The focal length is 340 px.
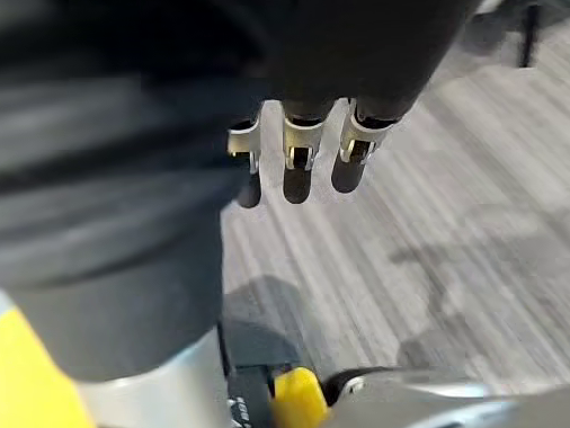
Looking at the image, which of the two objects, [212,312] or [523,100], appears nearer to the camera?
[212,312]

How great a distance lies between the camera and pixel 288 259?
0.631 m

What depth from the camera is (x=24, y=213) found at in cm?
4.7

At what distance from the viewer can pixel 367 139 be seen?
0.454 ft

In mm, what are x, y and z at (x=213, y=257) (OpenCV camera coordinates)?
(-14, 8, 66)

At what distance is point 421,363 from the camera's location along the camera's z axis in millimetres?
491

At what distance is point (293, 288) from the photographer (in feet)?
1.999

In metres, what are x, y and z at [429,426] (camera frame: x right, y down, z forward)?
(0.058, 0.086, 0.140)

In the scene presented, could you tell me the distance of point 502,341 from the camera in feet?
1.508

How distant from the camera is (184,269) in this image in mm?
60

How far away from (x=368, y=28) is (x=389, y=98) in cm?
2.5

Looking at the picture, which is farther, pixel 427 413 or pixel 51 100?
pixel 427 413

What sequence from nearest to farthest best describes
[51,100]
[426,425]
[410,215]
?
[51,100] → [426,425] → [410,215]

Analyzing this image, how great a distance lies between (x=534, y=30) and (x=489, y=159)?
225 millimetres

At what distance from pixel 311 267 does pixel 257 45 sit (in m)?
0.569

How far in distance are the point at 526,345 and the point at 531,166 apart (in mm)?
251

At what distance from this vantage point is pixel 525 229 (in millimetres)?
488

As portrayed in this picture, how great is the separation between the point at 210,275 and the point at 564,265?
0.547 metres

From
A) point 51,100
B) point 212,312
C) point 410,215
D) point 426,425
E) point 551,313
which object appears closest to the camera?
point 51,100

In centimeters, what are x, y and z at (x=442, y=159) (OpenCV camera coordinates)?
(25.6, -8.9, 56.8)

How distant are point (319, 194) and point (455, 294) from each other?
0.914ft

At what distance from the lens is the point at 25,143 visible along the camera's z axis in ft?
0.142
